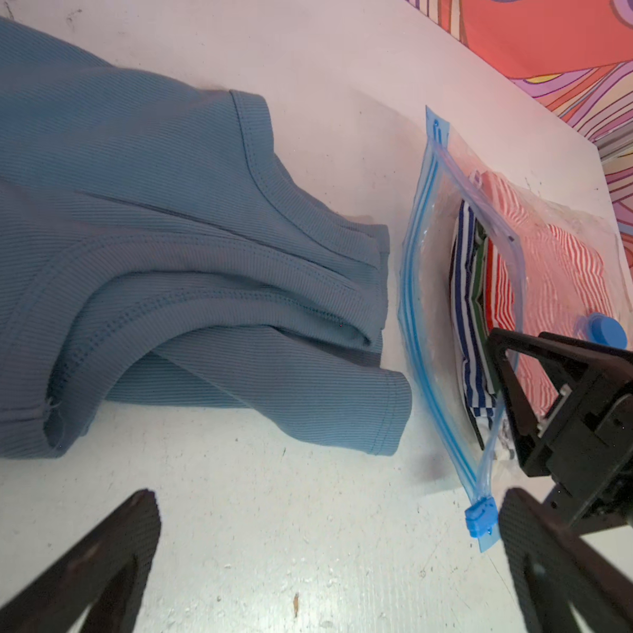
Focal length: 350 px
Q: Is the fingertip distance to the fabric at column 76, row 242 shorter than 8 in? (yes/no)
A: Yes
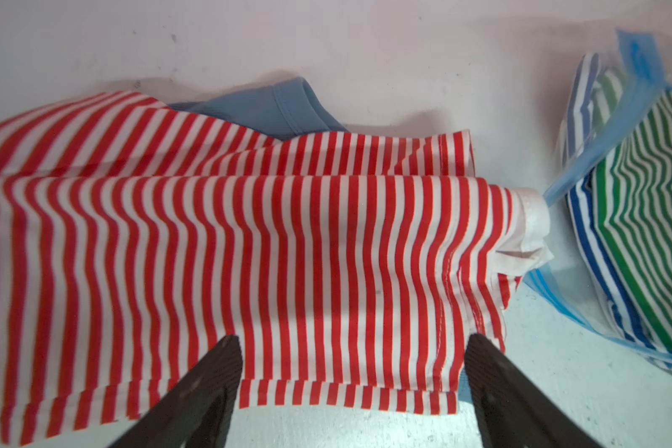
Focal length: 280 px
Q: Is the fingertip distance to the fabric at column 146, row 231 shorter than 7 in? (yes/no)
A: Yes
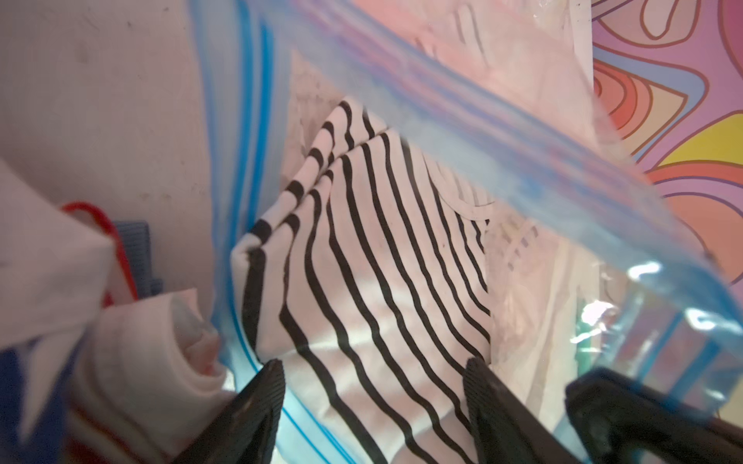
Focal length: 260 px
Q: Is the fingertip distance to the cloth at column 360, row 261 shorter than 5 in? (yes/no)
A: Yes
